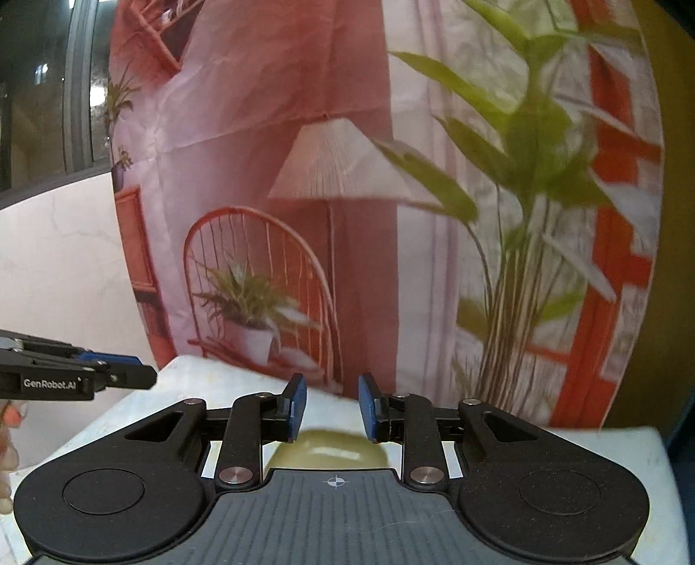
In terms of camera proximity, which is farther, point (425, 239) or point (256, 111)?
point (256, 111)

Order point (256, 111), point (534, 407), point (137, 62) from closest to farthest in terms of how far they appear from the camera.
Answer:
point (534, 407) → point (256, 111) → point (137, 62)

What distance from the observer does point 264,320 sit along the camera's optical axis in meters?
0.654

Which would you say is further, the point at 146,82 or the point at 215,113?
the point at 146,82

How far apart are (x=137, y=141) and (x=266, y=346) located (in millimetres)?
630

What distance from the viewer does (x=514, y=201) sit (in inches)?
14.16

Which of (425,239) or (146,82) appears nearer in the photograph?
(425,239)

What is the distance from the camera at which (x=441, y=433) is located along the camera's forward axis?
86 mm

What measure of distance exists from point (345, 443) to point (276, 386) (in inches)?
8.45

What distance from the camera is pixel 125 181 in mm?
727

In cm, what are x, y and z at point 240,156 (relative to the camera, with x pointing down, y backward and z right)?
(-26.5, -53.0, -16.7)

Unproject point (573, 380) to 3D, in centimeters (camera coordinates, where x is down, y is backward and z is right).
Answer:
(11.8, -38.9, 37.0)

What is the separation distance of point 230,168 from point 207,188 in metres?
0.082

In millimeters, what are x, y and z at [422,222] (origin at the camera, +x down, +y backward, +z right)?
(-112, -433, 125)

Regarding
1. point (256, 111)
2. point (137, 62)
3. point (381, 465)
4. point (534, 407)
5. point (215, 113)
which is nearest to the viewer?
point (381, 465)

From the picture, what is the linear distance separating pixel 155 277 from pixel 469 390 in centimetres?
81.4

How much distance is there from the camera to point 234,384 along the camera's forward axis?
593 millimetres

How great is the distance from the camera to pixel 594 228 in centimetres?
31.2

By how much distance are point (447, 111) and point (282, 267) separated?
38.0cm

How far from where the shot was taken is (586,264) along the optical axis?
0.334 meters

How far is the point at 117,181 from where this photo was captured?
0.748 m

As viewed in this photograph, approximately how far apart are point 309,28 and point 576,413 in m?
0.751

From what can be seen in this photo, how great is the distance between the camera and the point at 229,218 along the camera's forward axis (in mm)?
597
